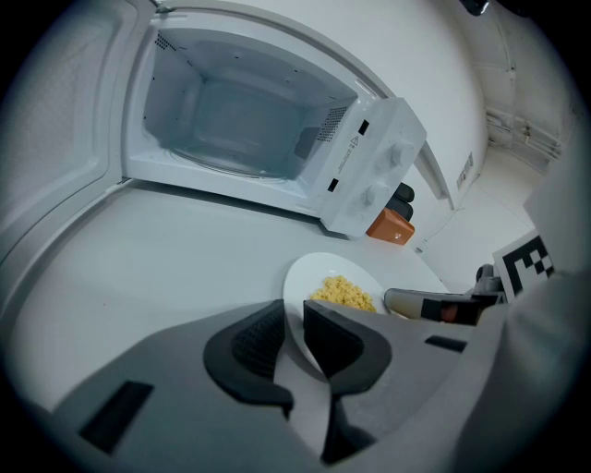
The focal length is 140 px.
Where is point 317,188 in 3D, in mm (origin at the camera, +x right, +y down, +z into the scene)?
(37, -74, 220)

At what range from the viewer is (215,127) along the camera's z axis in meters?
0.30

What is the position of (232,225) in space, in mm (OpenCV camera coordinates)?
(-82, -11, 174)

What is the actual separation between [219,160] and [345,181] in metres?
0.22

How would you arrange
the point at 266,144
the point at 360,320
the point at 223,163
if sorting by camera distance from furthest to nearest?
the point at 266,144
the point at 223,163
the point at 360,320

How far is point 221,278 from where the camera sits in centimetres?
11.4

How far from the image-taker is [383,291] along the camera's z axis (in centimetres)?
16.6

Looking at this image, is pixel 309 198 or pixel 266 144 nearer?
pixel 309 198

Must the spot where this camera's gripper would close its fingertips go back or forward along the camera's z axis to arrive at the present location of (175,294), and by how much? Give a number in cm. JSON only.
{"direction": "back", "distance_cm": 2.6}

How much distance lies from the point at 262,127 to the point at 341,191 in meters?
0.31

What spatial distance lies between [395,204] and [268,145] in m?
1.17

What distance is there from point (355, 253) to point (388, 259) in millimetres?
127

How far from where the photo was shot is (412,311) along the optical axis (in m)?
0.12

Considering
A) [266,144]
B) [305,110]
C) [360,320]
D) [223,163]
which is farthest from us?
[266,144]

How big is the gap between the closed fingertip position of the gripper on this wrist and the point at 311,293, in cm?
2.9

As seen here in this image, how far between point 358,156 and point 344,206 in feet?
0.27

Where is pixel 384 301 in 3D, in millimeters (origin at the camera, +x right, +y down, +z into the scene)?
(119, 90, 156)

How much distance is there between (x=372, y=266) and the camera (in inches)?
9.47

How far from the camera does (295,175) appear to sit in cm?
28.6

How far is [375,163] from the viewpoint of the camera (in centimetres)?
17.5

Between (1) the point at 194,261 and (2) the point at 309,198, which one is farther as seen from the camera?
(2) the point at 309,198

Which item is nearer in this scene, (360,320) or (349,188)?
(360,320)

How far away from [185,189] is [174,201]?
0.04 meters

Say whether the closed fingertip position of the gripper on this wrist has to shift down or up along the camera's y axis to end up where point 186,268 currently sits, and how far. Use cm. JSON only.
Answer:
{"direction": "up", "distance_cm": 2.3}

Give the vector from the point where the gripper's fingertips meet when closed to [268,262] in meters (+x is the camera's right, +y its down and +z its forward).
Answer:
(-0.038, -0.021, 0.043)

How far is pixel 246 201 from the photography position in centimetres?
23.5

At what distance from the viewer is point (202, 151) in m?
0.22
